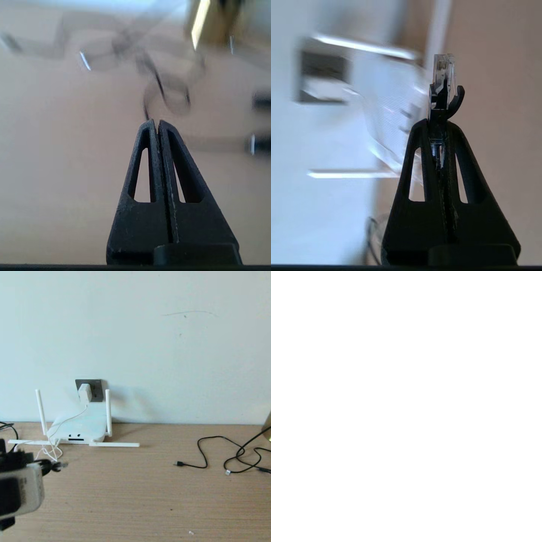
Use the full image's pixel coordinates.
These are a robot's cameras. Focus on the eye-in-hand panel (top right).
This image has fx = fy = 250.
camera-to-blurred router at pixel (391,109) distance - 44.6 cm.
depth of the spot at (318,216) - 53.7 cm.
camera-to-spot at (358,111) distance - 50.6 cm.
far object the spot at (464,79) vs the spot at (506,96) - The spot at (464,79).
